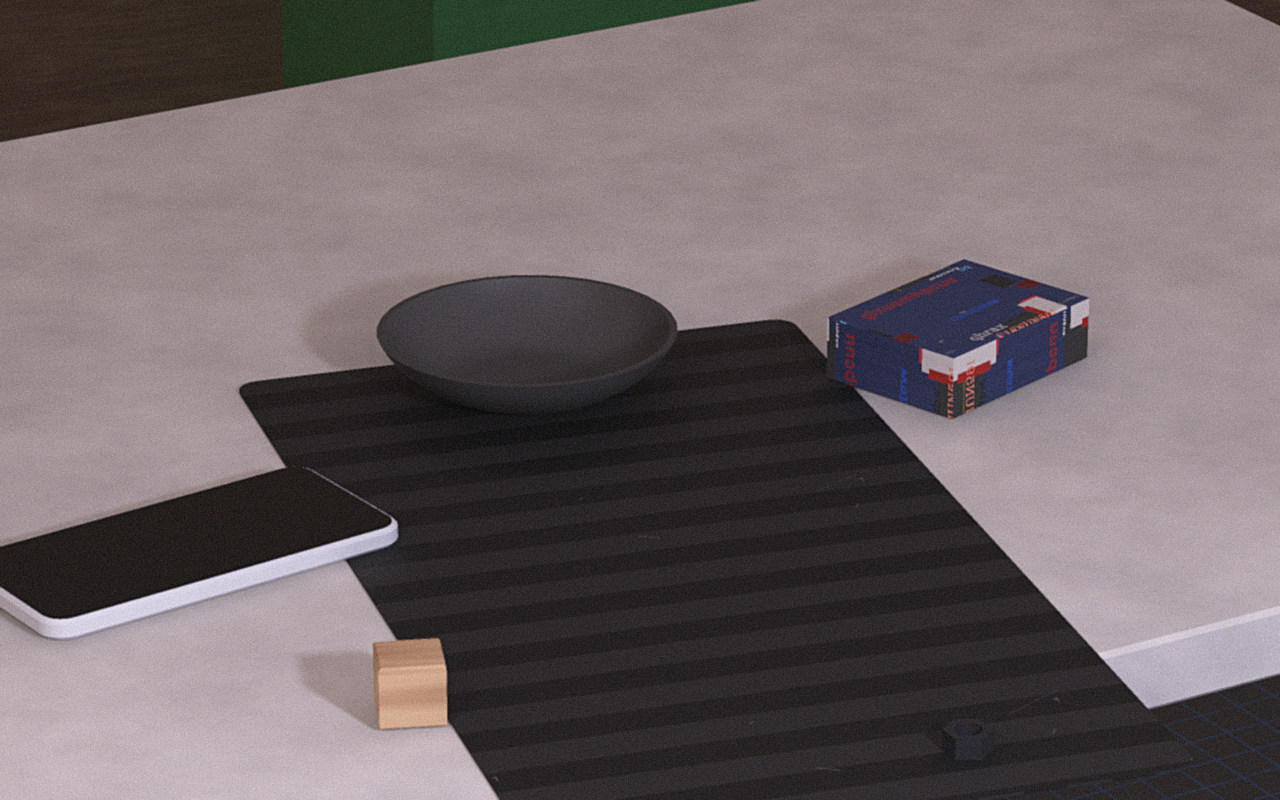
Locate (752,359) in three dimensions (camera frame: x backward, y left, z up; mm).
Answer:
(-2267, -47, 17)

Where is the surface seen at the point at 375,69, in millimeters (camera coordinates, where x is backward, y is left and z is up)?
(-4717, 229, 286)

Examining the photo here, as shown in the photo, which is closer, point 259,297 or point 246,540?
point 246,540

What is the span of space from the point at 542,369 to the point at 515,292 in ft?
0.162

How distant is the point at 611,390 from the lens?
2193 mm

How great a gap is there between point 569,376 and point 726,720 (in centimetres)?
32.0

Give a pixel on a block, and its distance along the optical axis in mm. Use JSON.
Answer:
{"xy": [409, 683], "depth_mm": 1938}

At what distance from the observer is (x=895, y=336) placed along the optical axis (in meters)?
2.216

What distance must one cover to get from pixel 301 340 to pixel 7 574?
0.903 ft

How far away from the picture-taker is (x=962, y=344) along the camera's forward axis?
2.208 meters

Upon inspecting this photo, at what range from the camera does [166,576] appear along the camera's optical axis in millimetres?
2048

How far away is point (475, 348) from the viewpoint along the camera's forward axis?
2.265 metres

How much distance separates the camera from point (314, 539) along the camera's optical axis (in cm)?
207.9

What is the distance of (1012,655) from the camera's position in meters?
2.000

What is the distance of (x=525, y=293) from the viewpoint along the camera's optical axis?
228.3 centimetres

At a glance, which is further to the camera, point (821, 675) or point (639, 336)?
point (639, 336)

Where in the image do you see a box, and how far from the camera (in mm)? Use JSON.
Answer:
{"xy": [957, 338], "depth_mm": 2214}

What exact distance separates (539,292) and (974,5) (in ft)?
1.603

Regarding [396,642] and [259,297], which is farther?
[259,297]
